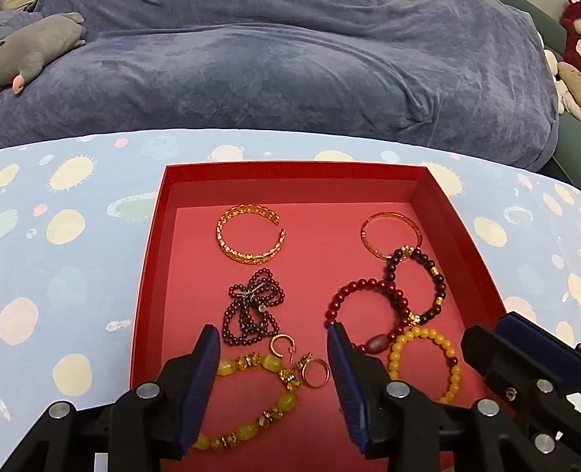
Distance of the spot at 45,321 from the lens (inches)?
Approximately 7.3 inches.
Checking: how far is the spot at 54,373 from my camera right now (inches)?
Approximately 6.4 inches.
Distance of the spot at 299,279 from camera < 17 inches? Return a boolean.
True
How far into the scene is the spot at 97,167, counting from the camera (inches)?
Approximately 12.1 inches.
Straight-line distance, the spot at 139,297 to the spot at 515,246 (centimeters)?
Approximately 37.4 centimeters.
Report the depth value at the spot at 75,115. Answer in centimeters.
Approximately 64.8 centimeters.
